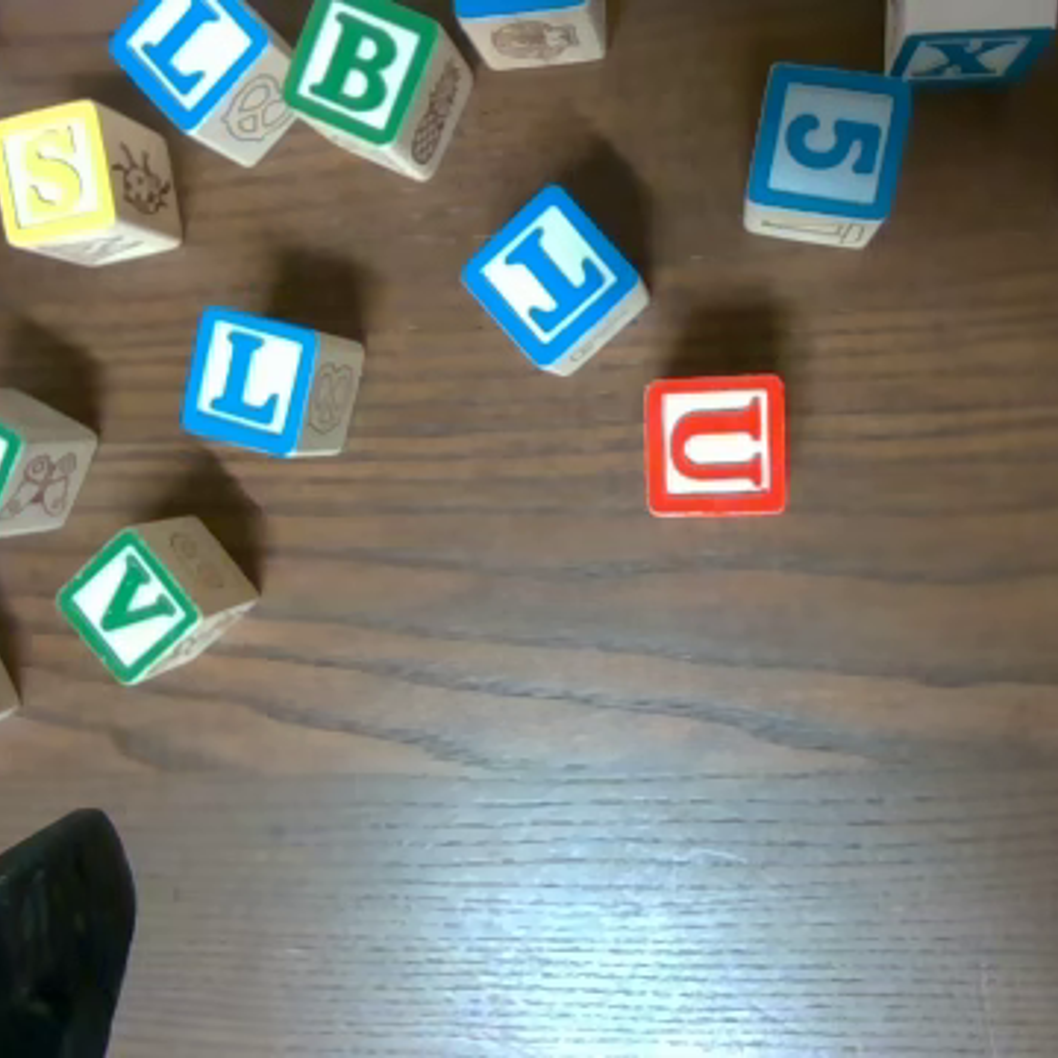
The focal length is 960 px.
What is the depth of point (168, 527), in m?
0.246
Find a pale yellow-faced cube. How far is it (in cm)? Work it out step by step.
Location: (77, 160)
Opposite edges: (2, 202), (169, 166)
Size in pixels = √((169 - 2)² + (202 - 166)²) = 171 px
Physical size ≈ 4.0 cm
Distance = focal length × physical size / size in pixels = 960 × 4.0 / 171 = 22.5 cm
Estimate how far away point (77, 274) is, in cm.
26.0
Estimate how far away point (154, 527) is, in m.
0.240
